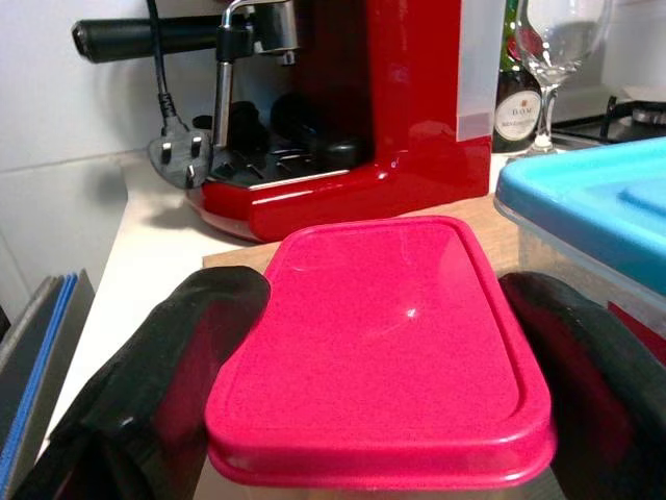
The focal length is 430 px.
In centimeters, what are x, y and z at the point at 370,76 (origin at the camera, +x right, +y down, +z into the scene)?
(2.4, -11.9, 28.9)

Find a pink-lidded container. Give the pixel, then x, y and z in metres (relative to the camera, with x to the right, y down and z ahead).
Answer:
(384, 334), at (0.010, 0.018, 0.091)

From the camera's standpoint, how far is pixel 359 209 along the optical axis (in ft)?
1.02

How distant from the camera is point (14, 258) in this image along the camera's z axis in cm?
45.0

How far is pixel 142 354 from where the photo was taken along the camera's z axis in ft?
0.22

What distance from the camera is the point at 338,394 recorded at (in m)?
0.08

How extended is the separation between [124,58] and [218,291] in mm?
305

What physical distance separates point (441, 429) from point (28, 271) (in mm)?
526

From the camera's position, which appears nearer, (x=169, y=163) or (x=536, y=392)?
(x=536, y=392)

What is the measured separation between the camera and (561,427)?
71 millimetres

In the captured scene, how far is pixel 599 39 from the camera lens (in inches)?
14.98

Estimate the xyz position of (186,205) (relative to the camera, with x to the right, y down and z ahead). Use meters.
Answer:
(-0.137, -0.041, 0.388)

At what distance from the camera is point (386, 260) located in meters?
0.12

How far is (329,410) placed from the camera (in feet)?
0.24

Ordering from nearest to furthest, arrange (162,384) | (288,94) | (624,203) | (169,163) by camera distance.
(162,384), (624,203), (169,163), (288,94)

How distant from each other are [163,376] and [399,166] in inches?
10.78

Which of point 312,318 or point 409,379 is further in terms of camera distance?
point 312,318

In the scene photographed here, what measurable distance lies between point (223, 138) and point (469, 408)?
0.858ft
